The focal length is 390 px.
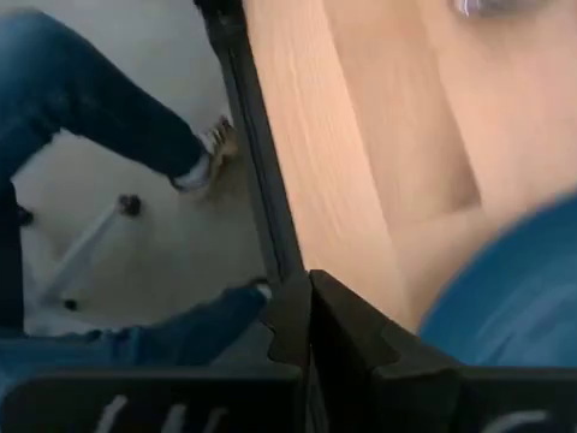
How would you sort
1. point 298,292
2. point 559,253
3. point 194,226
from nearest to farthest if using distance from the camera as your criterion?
point 298,292, point 559,253, point 194,226

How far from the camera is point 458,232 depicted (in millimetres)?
190

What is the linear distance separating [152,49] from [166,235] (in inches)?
21.66

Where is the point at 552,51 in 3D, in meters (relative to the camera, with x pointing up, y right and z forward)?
(0.080, 0.127, 0.194)

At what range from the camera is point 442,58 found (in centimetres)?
20.3

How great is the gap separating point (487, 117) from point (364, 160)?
2.43 inches

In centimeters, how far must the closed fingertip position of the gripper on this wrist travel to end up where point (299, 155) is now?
11.2

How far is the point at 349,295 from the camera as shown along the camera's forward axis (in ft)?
0.291

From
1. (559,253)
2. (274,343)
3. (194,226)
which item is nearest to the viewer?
(274,343)

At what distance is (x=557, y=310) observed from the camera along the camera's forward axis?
17.5 cm

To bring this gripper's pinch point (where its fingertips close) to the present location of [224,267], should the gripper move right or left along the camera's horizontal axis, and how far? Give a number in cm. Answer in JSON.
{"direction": "left", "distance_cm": 17.4}

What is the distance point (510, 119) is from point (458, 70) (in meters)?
0.035

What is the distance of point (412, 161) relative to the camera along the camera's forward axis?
198 mm

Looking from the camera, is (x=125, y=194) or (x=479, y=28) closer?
(x=479, y=28)

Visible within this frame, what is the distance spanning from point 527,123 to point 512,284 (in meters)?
0.077

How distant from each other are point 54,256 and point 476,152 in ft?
3.969

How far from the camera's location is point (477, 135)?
195 millimetres

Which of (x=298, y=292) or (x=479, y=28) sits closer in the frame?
(x=298, y=292)

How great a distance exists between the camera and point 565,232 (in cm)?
17.2

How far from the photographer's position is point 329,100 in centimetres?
21.0

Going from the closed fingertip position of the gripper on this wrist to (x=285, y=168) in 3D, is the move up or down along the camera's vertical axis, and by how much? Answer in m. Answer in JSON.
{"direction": "up", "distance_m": 0.044}

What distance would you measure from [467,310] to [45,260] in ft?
4.048

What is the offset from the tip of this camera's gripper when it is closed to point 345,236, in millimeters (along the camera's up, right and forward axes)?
(9, 23, 89)

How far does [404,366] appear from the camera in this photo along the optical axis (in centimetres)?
5.9

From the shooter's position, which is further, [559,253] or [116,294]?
[116,294]

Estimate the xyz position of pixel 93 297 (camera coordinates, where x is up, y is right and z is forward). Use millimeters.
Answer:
(-228, -549, 1071)

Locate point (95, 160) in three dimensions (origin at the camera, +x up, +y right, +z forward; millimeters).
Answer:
(165, -569, 1126)
